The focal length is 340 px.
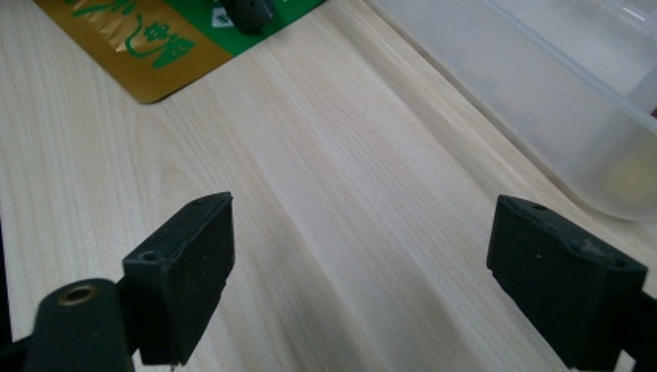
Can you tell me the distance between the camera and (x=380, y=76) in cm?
18.5

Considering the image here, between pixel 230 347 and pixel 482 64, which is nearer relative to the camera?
pixel 230 347

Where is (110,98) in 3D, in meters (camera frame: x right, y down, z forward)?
(-0.118, -0.047, 0.181)

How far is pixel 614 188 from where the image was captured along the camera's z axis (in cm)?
12.3

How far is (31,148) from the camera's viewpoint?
16.4 centimetres

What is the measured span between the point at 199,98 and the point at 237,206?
0.07 m

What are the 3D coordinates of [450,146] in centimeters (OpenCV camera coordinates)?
(5.8, -1.9, 16.0)

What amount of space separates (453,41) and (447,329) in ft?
0.43

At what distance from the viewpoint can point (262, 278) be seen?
0.13 metres

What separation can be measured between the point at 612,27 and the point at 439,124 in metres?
0.14

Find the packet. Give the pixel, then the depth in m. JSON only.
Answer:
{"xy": [146, 47], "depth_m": 0.200}

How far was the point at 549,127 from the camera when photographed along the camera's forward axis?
5.32 inches

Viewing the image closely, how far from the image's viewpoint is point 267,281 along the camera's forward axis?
12.8 centimetres

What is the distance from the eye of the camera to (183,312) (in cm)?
6.5

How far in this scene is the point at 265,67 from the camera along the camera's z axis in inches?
7.53

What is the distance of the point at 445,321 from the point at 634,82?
0.17m

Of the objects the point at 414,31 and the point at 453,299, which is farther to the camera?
the point at 414,31

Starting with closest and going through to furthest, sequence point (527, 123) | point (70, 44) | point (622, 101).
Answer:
point (622, 101), point (527, 123), point (70, 44)
